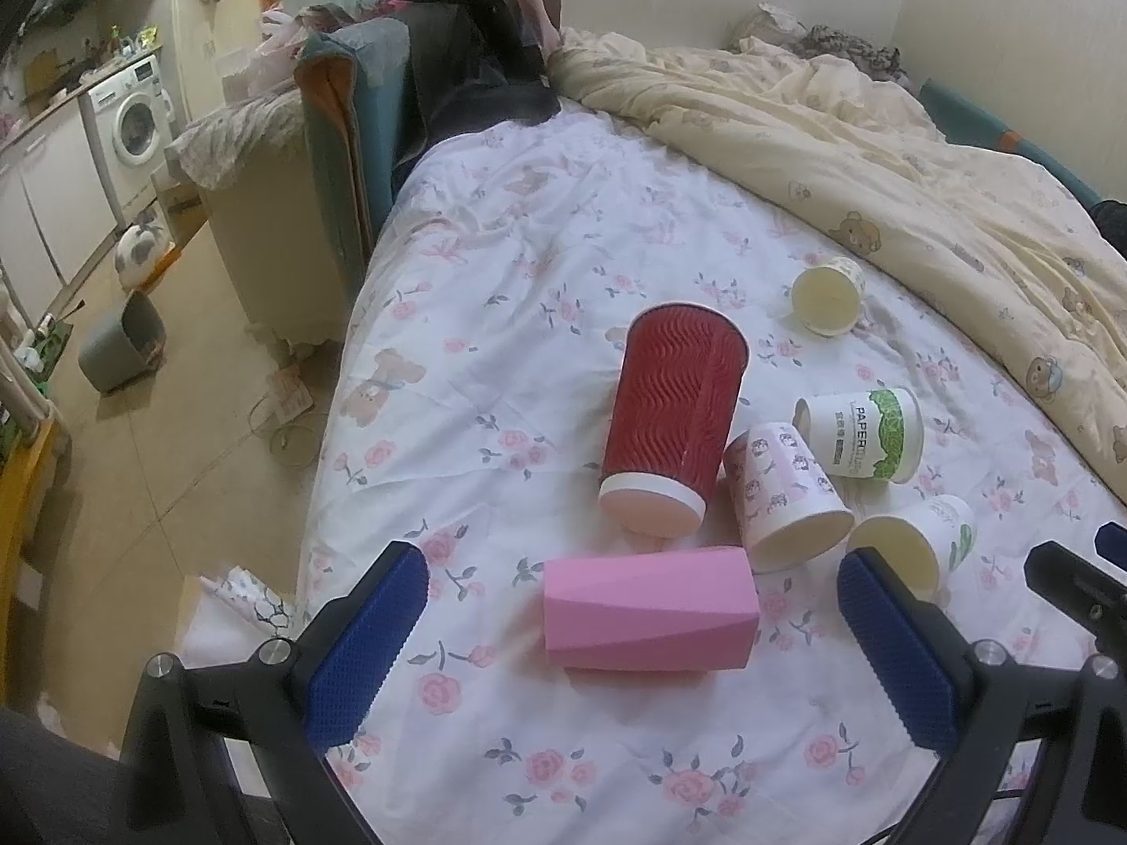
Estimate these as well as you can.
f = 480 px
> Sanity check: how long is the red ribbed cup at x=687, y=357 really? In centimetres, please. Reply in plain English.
Roughly 14.3 cm at its longest.
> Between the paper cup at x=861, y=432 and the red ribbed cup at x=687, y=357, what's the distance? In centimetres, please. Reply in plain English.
About 12.8 cm apart.
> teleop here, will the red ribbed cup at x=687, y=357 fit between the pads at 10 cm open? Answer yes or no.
Yes
